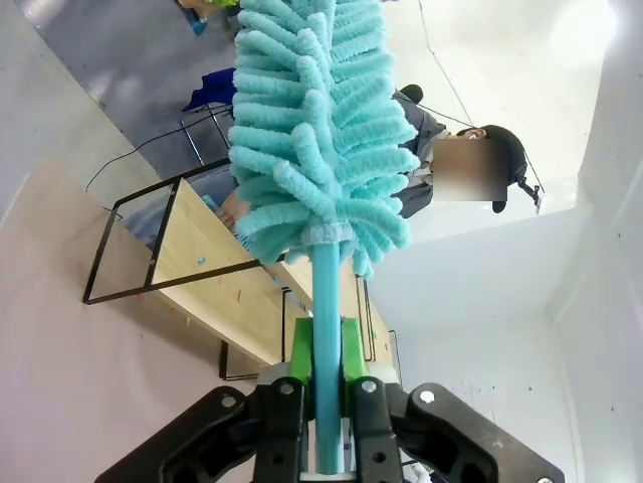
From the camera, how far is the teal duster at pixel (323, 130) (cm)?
11.7 cm

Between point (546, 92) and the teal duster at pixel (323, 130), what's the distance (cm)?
247.5 cm

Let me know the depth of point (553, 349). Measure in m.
2.977 m

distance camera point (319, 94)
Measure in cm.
11.4 cm

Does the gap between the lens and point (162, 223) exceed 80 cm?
no

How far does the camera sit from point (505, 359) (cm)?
315.2 cm

